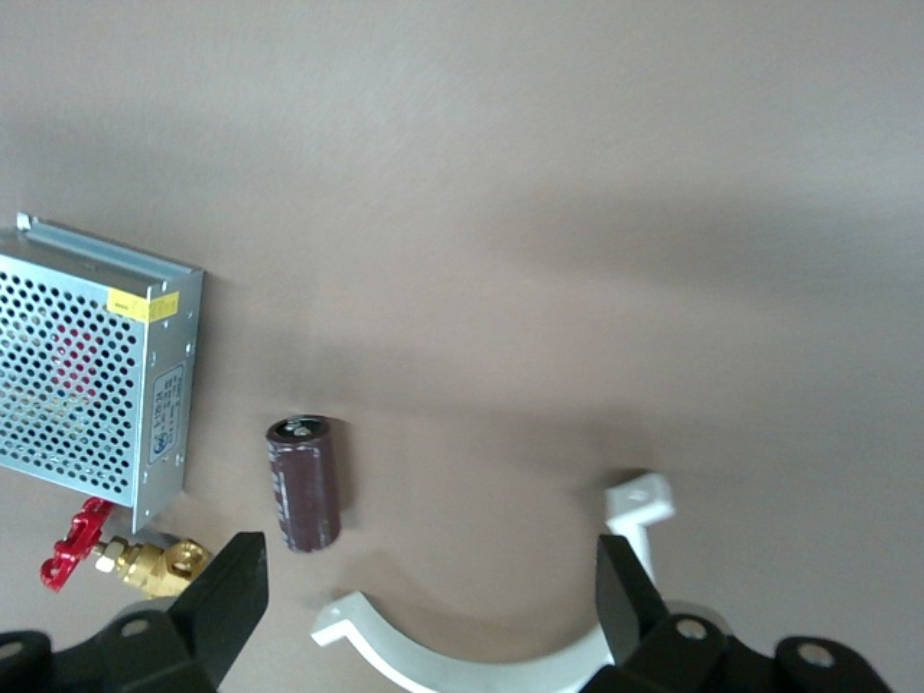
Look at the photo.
After rotating the frame by 180°, which direction from the capacitor, left or right, would you look to find the brass valve?
Answer:
right
If a curtain were drawn across the photo starting from the right edge, would the capacitor be hidden before the centre is?
Answer:
no
To centre the brass valve, which direction would be productive to pan, right or left?
Answer:
left
After the wrist spins the camera 360 degrees about its viewing axis, where does the perforated metal box at (85, 376) appear, right or left?
Answer:
left
